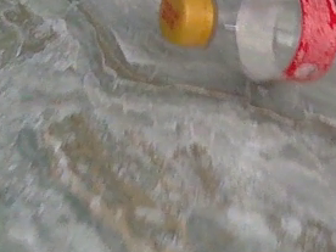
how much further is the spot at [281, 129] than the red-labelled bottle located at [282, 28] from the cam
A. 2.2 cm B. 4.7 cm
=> B
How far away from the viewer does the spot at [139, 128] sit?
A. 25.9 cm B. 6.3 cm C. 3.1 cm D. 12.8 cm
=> A
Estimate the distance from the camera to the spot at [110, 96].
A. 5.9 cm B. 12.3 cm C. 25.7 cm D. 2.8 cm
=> C
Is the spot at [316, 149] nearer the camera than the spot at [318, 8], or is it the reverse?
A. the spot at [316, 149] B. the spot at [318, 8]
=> B
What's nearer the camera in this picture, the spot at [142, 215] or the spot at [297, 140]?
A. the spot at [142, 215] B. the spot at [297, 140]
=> A
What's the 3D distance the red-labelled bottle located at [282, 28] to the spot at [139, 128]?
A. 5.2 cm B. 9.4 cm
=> B
